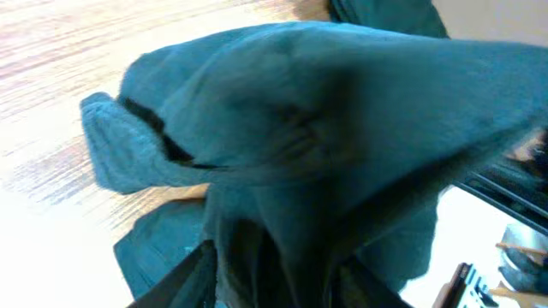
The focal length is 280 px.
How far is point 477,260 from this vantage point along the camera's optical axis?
1.815 feet

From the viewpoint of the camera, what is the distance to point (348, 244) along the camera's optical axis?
8.5cm

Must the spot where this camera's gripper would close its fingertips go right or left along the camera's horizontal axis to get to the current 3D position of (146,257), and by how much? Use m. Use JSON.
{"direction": "left", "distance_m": 0.138}

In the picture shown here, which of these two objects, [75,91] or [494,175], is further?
[75,91]

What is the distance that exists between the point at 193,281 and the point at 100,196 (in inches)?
11.16

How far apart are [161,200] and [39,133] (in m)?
0.140

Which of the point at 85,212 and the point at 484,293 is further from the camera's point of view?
the point at 484,293

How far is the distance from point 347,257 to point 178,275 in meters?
0.046

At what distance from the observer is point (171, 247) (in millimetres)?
306

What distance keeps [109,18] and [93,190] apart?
8.24 inches

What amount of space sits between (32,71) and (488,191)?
0.398m

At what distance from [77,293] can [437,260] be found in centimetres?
54.4

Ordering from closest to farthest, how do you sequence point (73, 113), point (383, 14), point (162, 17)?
point (73, 113), point (162, 17), point (383, 14)

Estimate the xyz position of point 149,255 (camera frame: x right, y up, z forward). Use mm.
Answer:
(-136, -110, 301)

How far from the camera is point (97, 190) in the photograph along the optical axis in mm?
297

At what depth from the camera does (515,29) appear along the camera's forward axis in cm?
53.0

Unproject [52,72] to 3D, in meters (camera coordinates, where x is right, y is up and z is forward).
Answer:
(-0.241, 0.090, 0.299)

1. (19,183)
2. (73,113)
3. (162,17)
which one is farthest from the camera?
(162,17)

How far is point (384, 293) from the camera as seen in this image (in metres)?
0.060

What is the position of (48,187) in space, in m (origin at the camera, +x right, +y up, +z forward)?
(-0.228, -0.033, 0.278)

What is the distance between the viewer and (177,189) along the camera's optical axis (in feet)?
1.091

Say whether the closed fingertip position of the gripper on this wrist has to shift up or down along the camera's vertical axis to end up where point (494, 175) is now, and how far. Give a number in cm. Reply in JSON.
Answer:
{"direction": "up", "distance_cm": 2.6}

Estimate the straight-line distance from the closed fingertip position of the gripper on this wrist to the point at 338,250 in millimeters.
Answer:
24

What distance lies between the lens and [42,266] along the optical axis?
0.264 m

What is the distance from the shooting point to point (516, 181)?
0.323 ft

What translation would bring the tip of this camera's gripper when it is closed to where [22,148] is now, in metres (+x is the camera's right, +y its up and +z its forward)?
(-0.251, 0.040, 0.180)

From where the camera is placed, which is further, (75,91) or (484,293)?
(484,293)
